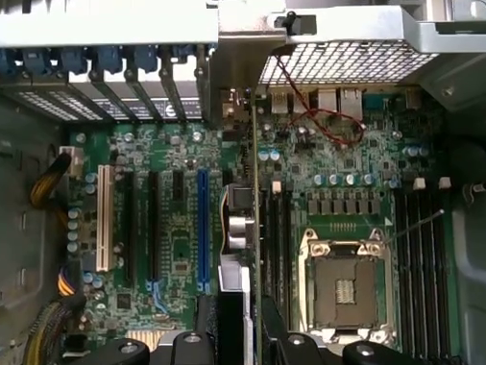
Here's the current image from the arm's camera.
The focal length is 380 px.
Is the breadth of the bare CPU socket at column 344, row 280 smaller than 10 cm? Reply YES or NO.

YES

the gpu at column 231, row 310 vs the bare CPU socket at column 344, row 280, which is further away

the bare CPU socket

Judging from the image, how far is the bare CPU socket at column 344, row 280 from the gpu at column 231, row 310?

approximately 23 cm

